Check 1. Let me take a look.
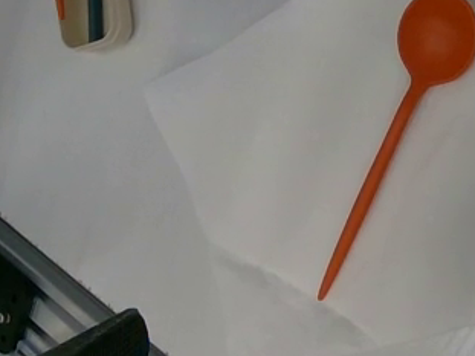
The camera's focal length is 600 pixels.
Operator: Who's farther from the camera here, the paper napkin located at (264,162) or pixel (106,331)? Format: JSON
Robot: {"estimate": "paper napkin located at (264,162)"}
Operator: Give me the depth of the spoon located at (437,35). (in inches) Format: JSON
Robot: {"estimate_in": 11.2}
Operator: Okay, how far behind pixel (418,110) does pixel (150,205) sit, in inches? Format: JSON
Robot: {"estimate_in": 4.5}
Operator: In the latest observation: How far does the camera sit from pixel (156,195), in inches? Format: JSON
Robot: {"estimate_in": 16.3}
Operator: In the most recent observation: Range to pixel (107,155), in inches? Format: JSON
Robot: {"estimate_in": 17.2}
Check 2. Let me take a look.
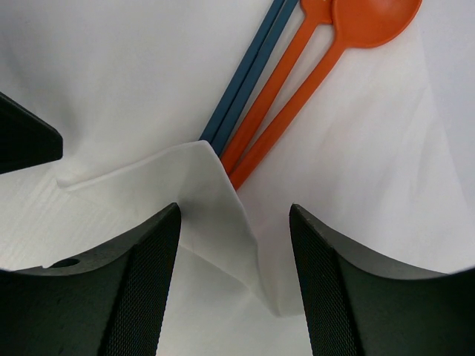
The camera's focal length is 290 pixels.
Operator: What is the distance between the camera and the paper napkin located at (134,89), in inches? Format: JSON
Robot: {"estimate_in": 6.0}
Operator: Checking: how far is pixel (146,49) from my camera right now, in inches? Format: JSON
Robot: {"estimate_in": 6.0}
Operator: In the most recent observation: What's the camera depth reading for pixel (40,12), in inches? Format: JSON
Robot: {"estimate_in": 5.9}
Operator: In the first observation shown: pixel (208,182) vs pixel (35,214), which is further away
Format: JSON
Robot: {"estimate": "pixel (35,214)"}
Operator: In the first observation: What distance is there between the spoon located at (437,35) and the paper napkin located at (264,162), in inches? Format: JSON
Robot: {"estimate_in": 4.9}
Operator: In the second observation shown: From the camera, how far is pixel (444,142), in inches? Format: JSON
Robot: {"estimate_in": 6.3}
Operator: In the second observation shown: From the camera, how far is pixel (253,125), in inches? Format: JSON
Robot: {"estimate_in": 6.0}
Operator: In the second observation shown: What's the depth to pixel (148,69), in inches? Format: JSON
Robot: {"estimate_in": 6.0}
